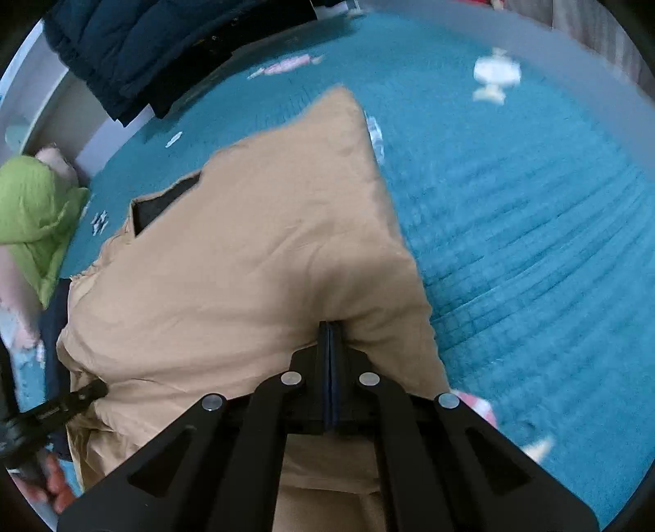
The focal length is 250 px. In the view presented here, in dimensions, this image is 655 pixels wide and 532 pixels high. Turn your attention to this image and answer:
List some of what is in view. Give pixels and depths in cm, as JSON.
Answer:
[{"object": "teal quilted bedspread", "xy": [532, 246], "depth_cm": 12.9}]

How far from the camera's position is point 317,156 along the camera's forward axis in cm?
15.6

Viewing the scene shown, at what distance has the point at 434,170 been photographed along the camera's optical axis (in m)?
0.18

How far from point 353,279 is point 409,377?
0.05 metres

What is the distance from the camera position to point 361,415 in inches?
2.61

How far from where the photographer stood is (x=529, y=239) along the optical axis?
0.432 feet

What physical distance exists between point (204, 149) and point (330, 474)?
0.39m

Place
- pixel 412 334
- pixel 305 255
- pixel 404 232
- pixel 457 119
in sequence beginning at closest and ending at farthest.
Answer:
pixel 412 334
pixel 305 255
pixel 404 232
pixel 457 119

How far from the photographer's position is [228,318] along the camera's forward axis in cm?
12.9

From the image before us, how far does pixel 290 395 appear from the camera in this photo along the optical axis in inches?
2.84

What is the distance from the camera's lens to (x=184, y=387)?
0.13 metres

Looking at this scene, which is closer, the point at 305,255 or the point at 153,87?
the point at 305,255

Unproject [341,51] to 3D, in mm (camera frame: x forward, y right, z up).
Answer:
(339, 26, 395)

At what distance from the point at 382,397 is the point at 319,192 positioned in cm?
11.4

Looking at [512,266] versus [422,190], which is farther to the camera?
[422,190]

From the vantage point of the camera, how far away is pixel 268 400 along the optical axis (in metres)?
0.07

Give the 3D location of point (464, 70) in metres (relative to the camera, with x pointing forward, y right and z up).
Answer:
(0.224, 0.184, 0.263)

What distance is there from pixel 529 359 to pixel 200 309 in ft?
0.65
